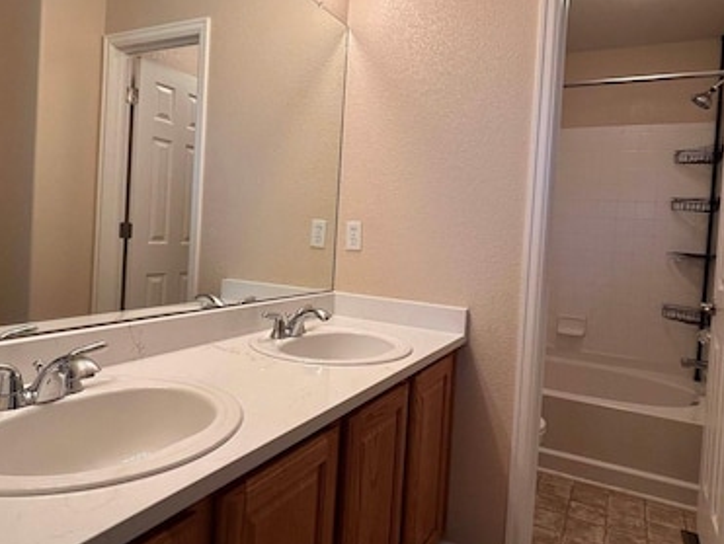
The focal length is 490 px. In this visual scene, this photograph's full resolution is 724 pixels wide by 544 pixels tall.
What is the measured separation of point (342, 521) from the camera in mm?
1078

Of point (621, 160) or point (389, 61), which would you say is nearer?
point (389, 61)

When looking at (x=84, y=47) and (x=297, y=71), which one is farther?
(x=297, y=71)

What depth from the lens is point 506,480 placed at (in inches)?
65.1

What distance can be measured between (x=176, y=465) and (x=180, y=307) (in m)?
0.75

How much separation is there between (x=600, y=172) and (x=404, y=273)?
1892mm

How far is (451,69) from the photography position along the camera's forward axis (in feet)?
5.40

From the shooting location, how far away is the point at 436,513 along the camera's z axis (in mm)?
1624

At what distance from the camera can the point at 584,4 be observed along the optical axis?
7.71ft

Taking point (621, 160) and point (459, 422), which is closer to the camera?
point (459, 422)

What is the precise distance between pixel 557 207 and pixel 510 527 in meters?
2.10

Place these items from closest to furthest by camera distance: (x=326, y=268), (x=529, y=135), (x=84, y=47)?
(x=84, y=47) → (x=529, y=135) → (x=326, y=268)

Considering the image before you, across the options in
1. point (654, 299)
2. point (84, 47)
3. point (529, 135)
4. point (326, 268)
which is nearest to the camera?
point (84, 47)

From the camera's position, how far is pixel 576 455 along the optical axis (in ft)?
7.78

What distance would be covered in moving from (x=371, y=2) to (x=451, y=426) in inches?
61.2

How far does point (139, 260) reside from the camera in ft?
4.23

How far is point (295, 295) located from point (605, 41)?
7.93 feet

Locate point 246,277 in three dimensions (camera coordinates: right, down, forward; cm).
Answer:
(-38, 1, 165)

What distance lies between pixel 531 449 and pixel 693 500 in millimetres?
1043

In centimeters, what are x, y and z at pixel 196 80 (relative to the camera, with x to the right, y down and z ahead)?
(-47, -55, 140)

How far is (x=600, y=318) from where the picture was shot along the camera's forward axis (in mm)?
3000

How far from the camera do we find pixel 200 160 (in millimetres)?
1460

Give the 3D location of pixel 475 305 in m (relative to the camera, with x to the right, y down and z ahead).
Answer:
(0.38, 0.10, 1.67)
